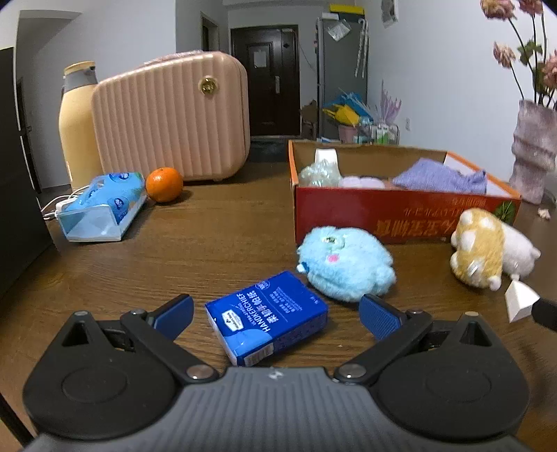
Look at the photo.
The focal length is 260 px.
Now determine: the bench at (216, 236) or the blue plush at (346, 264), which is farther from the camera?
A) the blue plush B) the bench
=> B)
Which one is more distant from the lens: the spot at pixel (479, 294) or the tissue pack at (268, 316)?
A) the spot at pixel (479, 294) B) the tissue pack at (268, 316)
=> A)
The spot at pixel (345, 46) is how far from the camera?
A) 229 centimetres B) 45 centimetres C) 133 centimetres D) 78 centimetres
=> A)
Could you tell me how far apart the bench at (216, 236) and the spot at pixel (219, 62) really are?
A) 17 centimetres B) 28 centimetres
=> B)
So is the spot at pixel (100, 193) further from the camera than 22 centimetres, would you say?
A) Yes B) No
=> A)
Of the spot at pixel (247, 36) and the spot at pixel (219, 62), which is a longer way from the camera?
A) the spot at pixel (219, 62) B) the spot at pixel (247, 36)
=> B)
